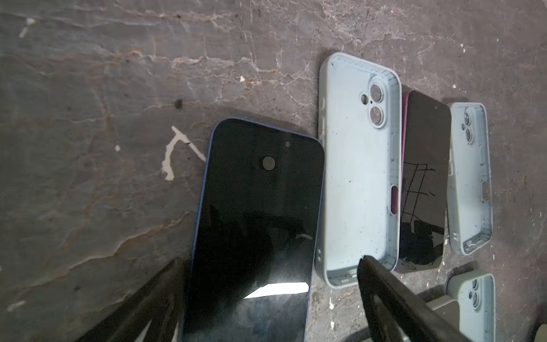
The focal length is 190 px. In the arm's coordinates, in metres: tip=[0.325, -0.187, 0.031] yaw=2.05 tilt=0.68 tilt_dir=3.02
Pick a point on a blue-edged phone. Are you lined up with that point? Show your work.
Blue-edged phone: at (257, 213)
Spot straight below the gripper: (260, 261)
Offset right in the picture ≈ -0.003 m
Offset up in the picture ≈ 0.025 m
Picture right, in the arm's axes = (cos(yaw), sin(yaw)) = (cos(2.05), sin(2.05)) = (-0.461, 0.887)
Picture up, in the arm's axes = (-sin(yaw), cos(yaw)) = (-0.887, -0.461)
Move = offset right · picture right + offset up · picture up = -0.003 · (-0.461, 0.887) + 0.025 · (-0.887, -0.461) = (-0.021, -0.014) m
Goal = tip + move = (0.325, -0.187) + (-0.021, -0.014) = (0.304, -0.201) m
Distance to move = √((-0.021)² + (-0.014)²) = 0.025 m
Lined up (within 0.02 m)? 0.025 ≥ 0.02, so no
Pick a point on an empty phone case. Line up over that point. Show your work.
Empty phone case: at (358, 177)
Spot straight below the gripper: (260, 261)
Offset right in the picture ≈ 0.082 m
Offset up in the picture ≈ 0.044 m
Picture right, in the arm's axes = (cos(yaw), sin(yaw)) = (cos(2.05), sin(2.05)) = (-0.461, 0.887)
Picture up, in the arm's axes = (-sin(yaw), cos(yaw)) = (-0.887, -0.461)
Move = offset right · picture right + offset up · picture up = 0.082 · (-0.461, 0.887) + 0.044 · (-0.887, -0.461) = (-0.077, 0.052) m
Goal = tip + move = (0.325, -0.187) + (-0.077, 0.052) = (0.248, -0.135) m
Distance to move = √((-0.077)² + 0.052²) = 0.093 m
Already lined up (within 0.02 m)? 0.093 ≥ 0.02, so no
